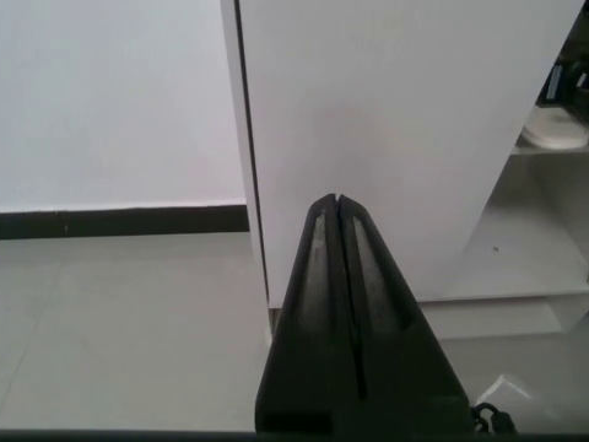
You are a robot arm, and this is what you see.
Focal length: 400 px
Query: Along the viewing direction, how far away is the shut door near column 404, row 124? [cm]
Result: I'd say 26.3 centimeters.
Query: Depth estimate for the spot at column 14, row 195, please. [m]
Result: 0.567 meters.
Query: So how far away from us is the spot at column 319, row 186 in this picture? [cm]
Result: Estimated at 29.8 centimeters.
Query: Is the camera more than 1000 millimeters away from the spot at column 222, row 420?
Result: No
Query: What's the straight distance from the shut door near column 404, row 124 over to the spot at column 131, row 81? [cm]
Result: Just about 33.8 centimeters.
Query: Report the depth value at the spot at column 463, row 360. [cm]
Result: Close to 51.0 centimeters.
